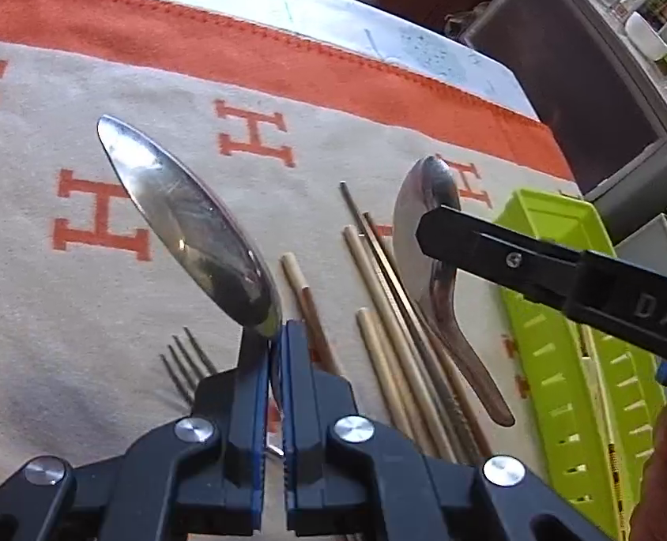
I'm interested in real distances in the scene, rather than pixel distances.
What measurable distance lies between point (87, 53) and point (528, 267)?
0.261 m

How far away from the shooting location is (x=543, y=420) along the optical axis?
0.938 ft

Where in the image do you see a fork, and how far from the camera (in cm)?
(185,359), 19.9 cm

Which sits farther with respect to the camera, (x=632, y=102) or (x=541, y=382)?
(x=632, y=102)

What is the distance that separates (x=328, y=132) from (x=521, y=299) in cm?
17.1

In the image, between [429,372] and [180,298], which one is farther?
[429,372]

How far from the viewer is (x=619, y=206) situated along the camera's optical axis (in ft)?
2.502

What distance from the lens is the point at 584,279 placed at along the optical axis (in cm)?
11.6

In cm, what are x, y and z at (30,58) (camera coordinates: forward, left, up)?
(21.7, 17.1, 11.7)

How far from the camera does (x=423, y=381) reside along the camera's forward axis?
0.830 ft

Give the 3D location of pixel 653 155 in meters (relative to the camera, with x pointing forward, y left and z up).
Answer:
(0.686, -0.555, 0.171)

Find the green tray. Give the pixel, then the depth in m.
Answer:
(563, 377), 0.273 m

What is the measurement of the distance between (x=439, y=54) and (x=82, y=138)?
0.387m

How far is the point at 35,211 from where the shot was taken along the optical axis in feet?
0.619

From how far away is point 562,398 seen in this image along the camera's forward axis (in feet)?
0.896

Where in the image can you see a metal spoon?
[187, 219]

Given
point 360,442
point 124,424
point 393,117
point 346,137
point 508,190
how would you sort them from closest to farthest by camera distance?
point 360,442, point 124,424, point 346,137, point 393,117, point 508,190

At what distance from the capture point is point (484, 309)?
31.0cm

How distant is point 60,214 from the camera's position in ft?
0.640

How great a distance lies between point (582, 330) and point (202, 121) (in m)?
0.320
